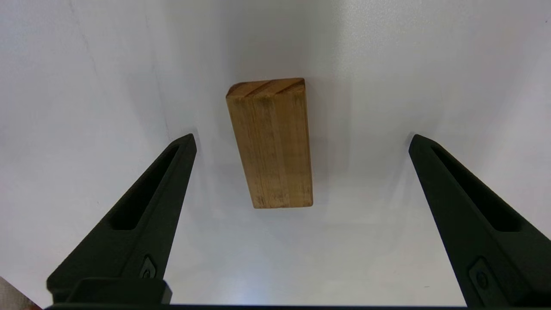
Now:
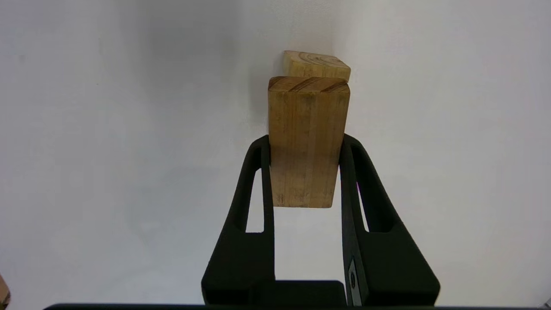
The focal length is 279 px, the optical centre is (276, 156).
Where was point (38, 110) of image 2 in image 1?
out of view
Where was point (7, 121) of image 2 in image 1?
out of view
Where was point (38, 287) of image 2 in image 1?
out of view
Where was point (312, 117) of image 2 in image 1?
moved
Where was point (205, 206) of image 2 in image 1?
out of view
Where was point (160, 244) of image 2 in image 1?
out of view
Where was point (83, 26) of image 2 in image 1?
out of view
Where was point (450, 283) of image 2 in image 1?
out of view
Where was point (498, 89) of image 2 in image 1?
out of view
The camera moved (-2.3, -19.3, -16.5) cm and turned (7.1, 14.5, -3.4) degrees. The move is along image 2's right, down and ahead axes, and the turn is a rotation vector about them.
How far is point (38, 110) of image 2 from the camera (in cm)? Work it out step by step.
Match in image 1: out of view, so can't triangulate
Depth: about 15.8 cm
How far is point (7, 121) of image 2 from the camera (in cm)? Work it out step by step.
Match in image 1: out of view, so can't triangulate
Depth: about 15.8 cm
